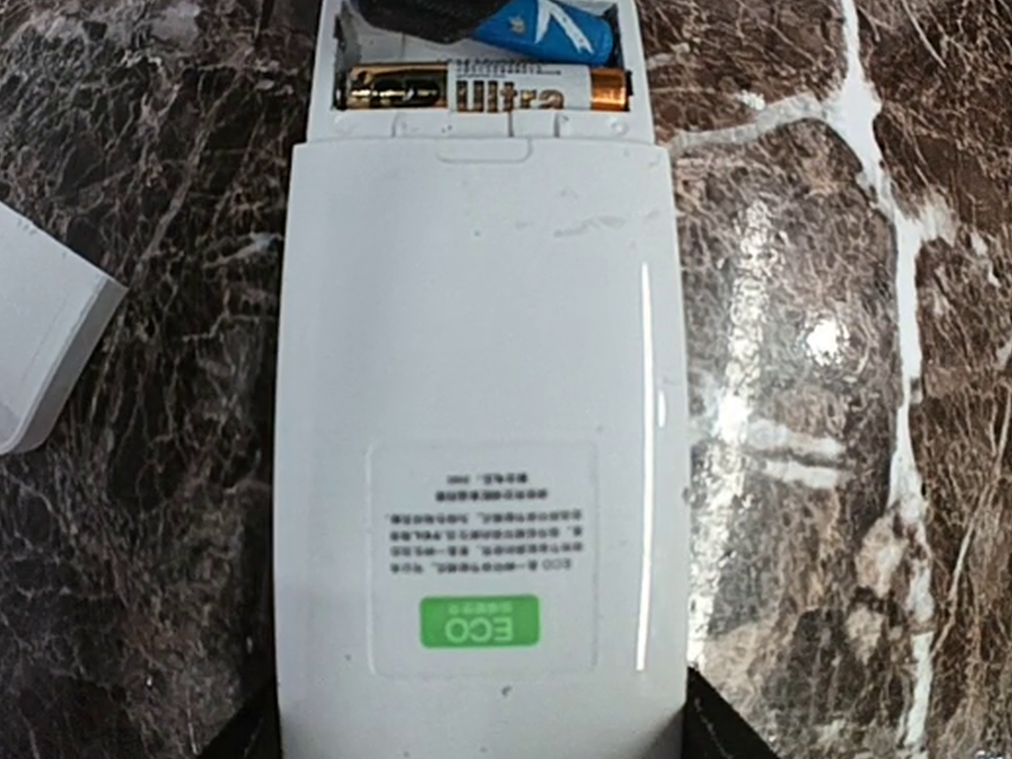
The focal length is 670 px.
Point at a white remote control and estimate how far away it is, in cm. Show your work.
Pixel: (474, 470)
Edges: (276, 396), (686, 396)
Size in pixels = 686 − 276 = 410 px
Physical size ≈ 5.3 cm
Depth = focal length × physical size ÷ size in pixels = 670 × 5.3 ÷ 410 = 8.7 cm
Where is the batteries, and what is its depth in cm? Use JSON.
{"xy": [484, 87], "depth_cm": 9.4}
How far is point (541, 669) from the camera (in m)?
0.078
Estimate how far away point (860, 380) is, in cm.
10.5
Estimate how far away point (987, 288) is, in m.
0.108
